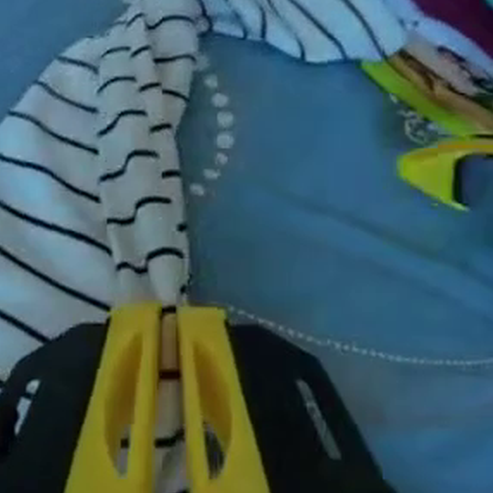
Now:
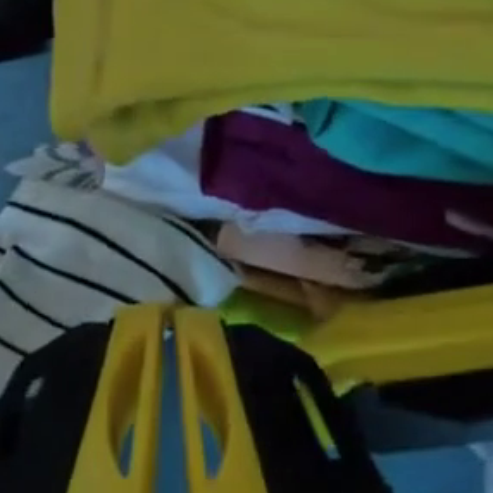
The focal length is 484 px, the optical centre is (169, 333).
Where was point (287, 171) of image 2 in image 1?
[449, 1]
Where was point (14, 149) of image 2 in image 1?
out of view
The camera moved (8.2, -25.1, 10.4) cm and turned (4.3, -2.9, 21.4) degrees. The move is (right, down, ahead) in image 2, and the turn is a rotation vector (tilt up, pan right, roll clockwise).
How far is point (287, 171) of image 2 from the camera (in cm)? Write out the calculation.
Match in image 1: (449, 1)
Lens distortion: too large to triangulate
Depth ≈ 21.9 cm
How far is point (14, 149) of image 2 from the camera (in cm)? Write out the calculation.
Match in image 1: out of view, so can't triangulate
Depth ≈ 35.8 cm
